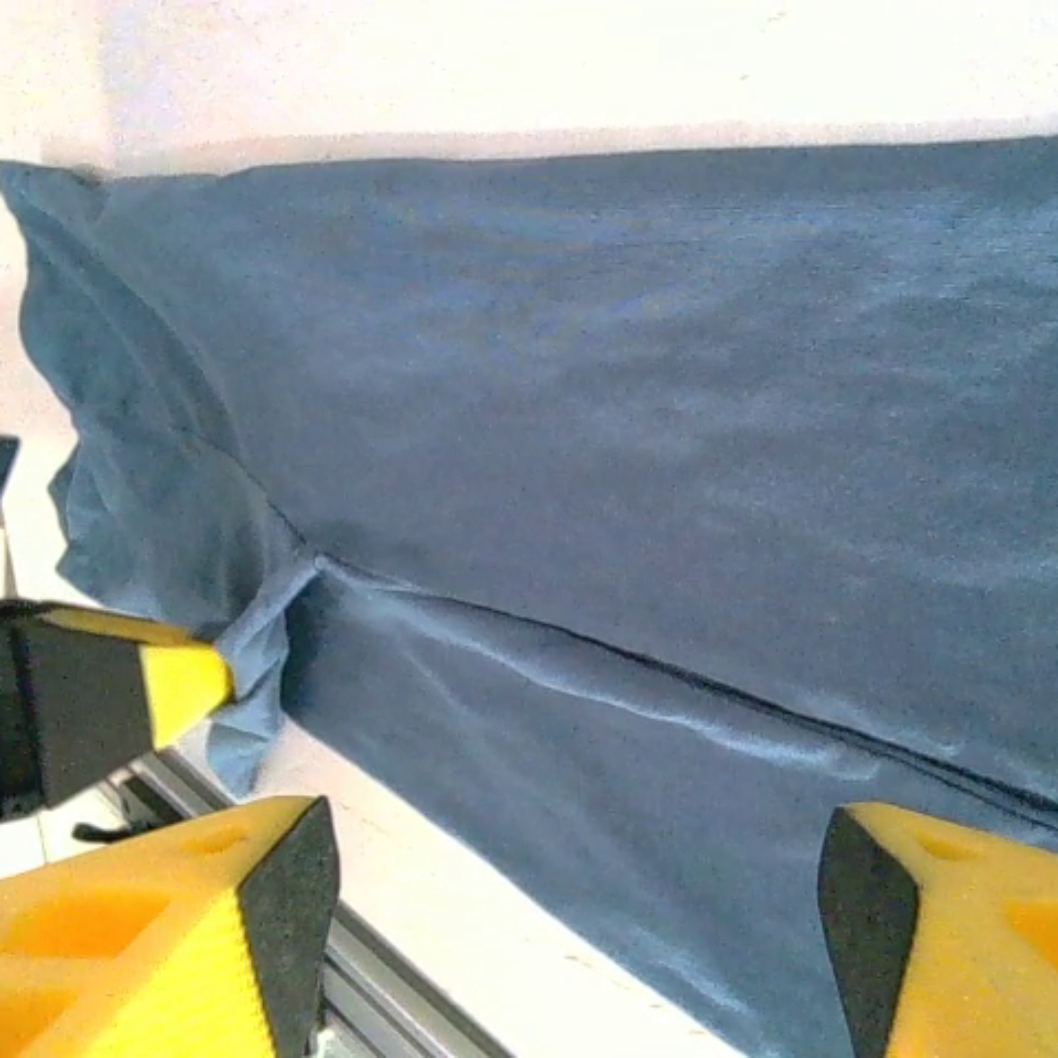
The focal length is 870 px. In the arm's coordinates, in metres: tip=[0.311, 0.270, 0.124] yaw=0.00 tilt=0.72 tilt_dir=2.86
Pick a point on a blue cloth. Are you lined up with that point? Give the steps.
Blue cloth: pixel (666, 505)
Spot straight below the gripper: (931, 581)
Offset right in the picture ≈ -0.065 m
Offset up in the picture ≈ 0.005 m
Picture right, in the arm's axes = (cos(yaw), sin(yaw)) = (cos(0.00), sin(0.00)) = (1.000, 0.000)
Picture up, in the arm's axes = (-sin(yaw), cos(yaw)) = (0.000, 1.000)
Move = offset right × picture right + offset up × picture up = -0.065 × (1.000, 0.000) + 0.005 × (0.000, 1.000) = (-0.065, 0.005) m
Target = tip + move = (0.311, 0.270) + (-0.065, 0.005) = (0.246, 0.275) m
Distance to move = √((-0.065)² + 0.005²) = 0.065 m
Lined up (within 0.02 m)? 0.065 ≥ 0.02, so no
